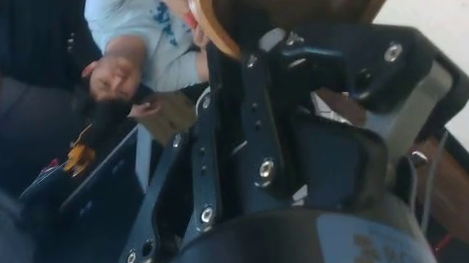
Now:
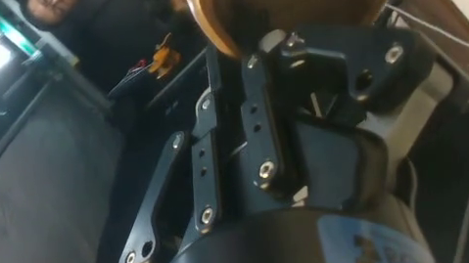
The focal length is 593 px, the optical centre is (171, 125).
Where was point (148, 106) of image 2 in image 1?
[60, 207]
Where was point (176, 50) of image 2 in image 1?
[91, 148]
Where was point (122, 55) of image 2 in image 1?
[31, 157]
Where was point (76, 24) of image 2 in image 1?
out of view
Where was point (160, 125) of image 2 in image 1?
[74, 226]
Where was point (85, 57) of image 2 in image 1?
out of view
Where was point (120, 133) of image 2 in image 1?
[31, 238]
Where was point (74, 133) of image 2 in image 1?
out of view
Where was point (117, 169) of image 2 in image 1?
out of view
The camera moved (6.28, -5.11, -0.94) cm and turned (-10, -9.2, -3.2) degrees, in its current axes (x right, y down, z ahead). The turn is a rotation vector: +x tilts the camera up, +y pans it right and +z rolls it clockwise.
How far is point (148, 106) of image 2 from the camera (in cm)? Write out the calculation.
In image 1: (60, 207)
Lens distortion: small
With the camera's turn undone = (60, 207) rotated by (10, 9.2, 3.2) degrees = (156, 99)
Shift in x = 156 - 148 = 8 px, too small to triangulate
Estimated depth ≈ 479.1 cm
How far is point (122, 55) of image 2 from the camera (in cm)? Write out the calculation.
In image 1: (31, 157)
Lens distortion: small
With the camera's turn undone = (31, 157) rotated by (10, 9.2, 3.2) degrees = (130, 48)
Shift in x = 130 - 122 = 8 px, too small to triangulate
Estimated depth ≈ 476.1 cm
